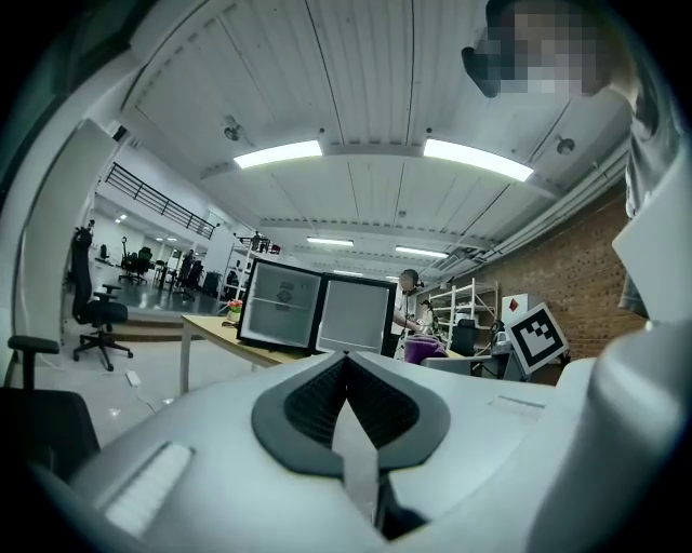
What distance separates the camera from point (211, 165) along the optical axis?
6.556 ft

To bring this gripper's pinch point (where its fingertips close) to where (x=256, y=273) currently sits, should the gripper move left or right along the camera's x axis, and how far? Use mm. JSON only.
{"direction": "left", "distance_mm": 497}

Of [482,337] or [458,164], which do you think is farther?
[482,337]

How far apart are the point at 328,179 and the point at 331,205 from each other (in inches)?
27.16

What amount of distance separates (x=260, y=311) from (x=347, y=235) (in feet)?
10.369

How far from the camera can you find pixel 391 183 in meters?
2.131

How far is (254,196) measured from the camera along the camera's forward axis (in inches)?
113.37

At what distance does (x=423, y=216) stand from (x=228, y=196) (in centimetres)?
393.5

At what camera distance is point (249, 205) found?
3269 mm

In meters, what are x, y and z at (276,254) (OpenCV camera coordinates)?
(-2.031, -0.595, 4.646)

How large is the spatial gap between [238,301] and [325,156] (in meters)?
1.788

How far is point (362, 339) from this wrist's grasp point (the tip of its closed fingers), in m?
0.748

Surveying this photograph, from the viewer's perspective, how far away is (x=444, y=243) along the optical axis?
3190mm

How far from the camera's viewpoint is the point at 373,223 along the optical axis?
3331 mm

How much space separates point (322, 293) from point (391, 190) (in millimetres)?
2149

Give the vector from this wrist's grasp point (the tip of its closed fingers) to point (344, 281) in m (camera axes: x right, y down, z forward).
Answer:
(-0.009, -0.015, 0.770)

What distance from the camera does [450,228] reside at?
113.93 inches

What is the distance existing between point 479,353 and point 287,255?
17.743 feet

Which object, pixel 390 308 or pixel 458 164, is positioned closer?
pixel 390 308

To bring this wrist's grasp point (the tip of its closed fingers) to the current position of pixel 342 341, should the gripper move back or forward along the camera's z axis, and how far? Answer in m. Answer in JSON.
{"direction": "forward", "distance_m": 0.694}

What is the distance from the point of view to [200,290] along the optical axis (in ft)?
12.486

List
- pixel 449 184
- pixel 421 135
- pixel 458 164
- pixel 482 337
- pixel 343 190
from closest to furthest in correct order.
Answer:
pixel 421 135 < pixel 458 164 < pixel 449 184 < pixel 343 190 < pixel 482 337

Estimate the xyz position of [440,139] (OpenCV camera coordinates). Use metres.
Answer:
(0.822, -1.155, 1.047)

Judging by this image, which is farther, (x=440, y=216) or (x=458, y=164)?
(x=440, y=216)

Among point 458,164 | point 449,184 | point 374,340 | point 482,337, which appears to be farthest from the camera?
point 482,337

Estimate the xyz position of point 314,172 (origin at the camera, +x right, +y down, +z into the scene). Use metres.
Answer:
(-0.448, -1.507, 2.165)

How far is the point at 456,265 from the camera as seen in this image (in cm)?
379.3
